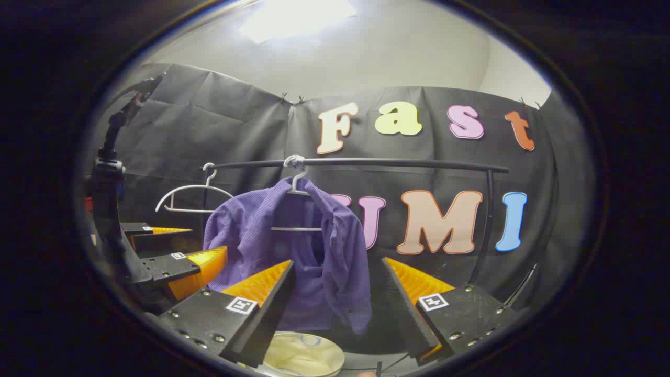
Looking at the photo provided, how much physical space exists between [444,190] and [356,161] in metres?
0.474

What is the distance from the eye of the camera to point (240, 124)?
72.1 centimetres

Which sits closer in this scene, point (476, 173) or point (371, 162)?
point (371, 162)

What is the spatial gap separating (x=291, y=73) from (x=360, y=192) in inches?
44.64

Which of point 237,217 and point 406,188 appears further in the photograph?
point 406,188

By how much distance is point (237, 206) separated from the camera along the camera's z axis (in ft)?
0.882

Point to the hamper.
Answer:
[303, 356]

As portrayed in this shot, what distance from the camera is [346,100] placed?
0.878 metres

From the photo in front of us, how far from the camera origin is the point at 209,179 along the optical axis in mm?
456

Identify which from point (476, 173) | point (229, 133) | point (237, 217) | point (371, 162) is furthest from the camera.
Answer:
point (229, 133)

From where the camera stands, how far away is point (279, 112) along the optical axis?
0.949 meters

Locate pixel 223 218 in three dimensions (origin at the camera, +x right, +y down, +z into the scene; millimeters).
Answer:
(-209, 53, 256)

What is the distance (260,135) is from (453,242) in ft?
3.773

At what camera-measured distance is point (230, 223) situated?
25.8cm

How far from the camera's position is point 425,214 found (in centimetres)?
60.3

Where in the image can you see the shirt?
(293, 246)

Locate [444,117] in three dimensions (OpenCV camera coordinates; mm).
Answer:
(537, -425, 611)

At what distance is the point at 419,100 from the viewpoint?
67.4 cm

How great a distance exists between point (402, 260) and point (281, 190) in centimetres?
63.2
